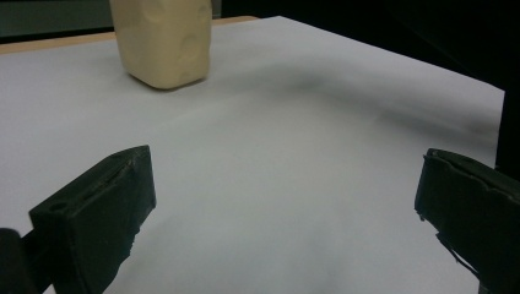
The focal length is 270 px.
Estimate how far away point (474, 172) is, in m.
0.071
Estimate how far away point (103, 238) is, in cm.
6.5
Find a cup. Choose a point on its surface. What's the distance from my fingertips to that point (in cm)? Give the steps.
Where the fingertips would meet: at (282, 164), depth ≈ 11.4 cm
Cup: at (164, 39), depth ≈ 25.9 cm
Ahead = object depth - fingertip depth = 25.9 - 11.4 = 14.5 cm
Right of the fingertips ≈ -10.3 cm
Down from the fingertips ≈ -11.3 cm
Total distance = √(ahead² + right² + down²) = √(14.5² + (-10.3)² + (-11.3)²) = 21.1 cm
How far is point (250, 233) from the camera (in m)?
0.170
